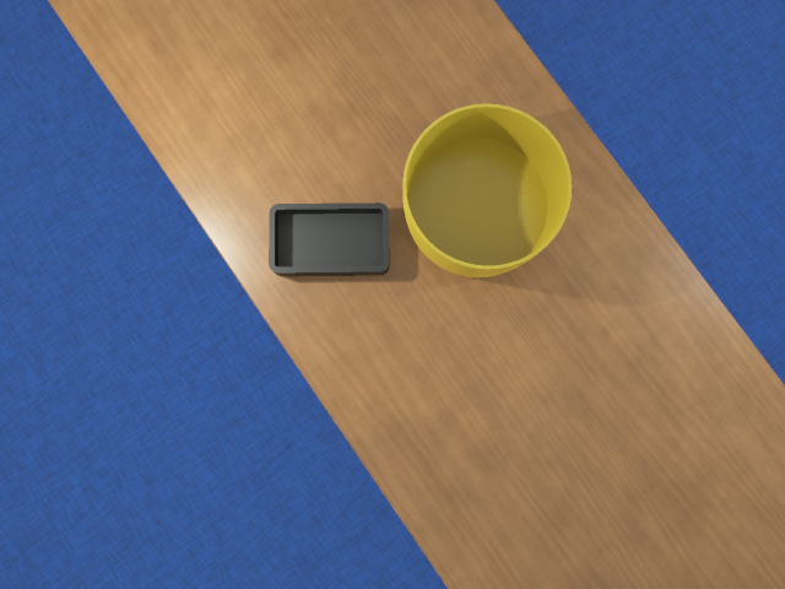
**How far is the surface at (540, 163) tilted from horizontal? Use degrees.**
85 degrees.

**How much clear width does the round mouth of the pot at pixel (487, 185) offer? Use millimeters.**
208mm.

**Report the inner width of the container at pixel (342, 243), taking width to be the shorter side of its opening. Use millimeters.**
80mm.

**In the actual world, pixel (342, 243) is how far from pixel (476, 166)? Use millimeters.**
223mm.

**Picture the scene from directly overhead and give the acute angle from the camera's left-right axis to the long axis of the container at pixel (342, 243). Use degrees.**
1 degree.

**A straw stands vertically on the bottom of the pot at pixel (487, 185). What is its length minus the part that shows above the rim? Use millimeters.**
111mm.

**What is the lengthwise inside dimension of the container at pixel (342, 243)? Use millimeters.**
149mm.

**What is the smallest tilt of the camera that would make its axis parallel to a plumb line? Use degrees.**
6 degrees.

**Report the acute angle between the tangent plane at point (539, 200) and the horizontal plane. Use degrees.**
0 degrees.

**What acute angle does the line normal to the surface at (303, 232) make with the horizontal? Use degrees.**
90 degrees.

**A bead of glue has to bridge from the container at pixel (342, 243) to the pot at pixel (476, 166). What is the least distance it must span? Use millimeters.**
22mm.

